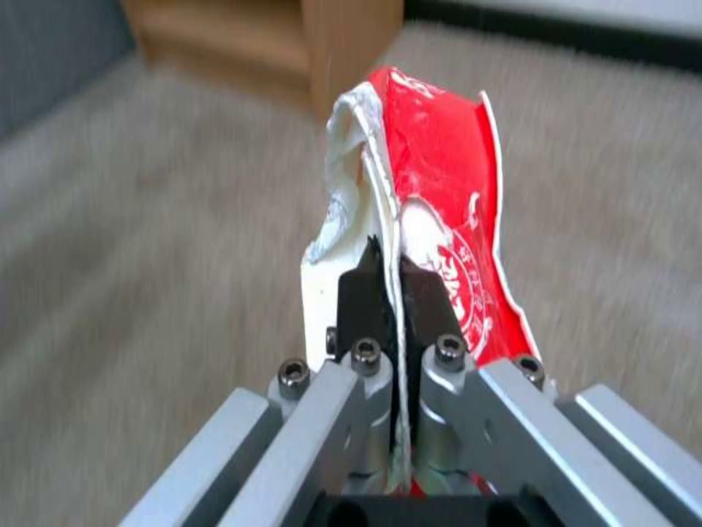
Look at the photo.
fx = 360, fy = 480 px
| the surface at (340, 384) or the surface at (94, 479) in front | surface at (340, 384) |
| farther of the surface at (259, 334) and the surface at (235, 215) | surface at (235, 215) |
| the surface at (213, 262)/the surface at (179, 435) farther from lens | surface at (213, 262) |
